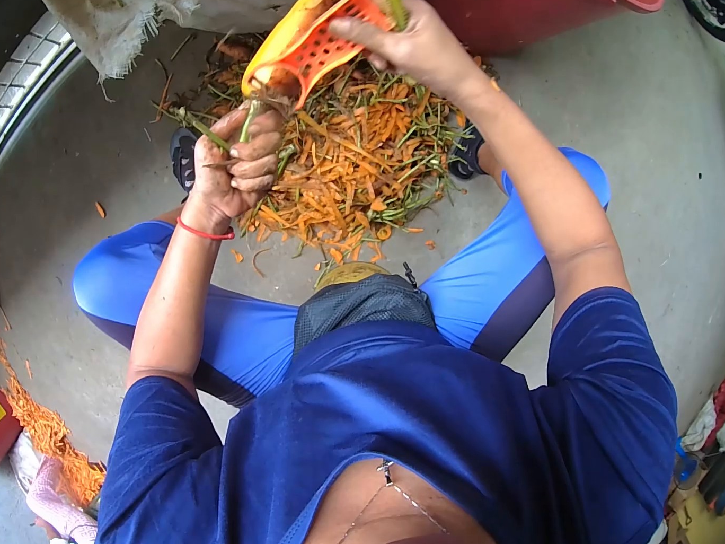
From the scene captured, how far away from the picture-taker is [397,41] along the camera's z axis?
0.649 feet

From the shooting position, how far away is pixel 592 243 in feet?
0.860

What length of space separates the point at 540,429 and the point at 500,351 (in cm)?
29.8

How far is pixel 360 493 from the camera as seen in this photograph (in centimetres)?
16.6

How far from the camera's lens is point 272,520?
0.140 metres

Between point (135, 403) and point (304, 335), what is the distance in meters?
0.253

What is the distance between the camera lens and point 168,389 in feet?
0.809

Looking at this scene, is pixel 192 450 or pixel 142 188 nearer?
pixel 192 450

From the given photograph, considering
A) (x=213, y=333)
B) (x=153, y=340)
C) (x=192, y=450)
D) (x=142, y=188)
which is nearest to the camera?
(x=192, y=450)

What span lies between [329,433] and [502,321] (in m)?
0.296

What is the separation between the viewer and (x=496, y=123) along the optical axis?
238 mm

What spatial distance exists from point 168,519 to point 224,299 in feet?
1.079

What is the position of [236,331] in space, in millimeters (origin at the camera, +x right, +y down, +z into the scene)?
(-171, 83, 419)

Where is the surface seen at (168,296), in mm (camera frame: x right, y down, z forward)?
(-199, 28, 292)

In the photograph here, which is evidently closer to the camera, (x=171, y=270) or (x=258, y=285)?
(x=171, y=270)

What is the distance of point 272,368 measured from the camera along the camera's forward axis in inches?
16.92

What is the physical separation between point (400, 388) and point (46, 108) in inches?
49.01

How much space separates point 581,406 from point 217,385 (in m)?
0.418

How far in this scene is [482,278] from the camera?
43.2 centimetres

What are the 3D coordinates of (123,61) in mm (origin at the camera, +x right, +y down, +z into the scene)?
(-369, -343, 334)

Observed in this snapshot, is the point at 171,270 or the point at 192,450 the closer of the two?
the point at 192,450

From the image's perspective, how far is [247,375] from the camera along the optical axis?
0.406 m

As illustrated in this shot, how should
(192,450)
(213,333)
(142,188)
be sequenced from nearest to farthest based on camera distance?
(192,450) < (213,333) < (142,188)
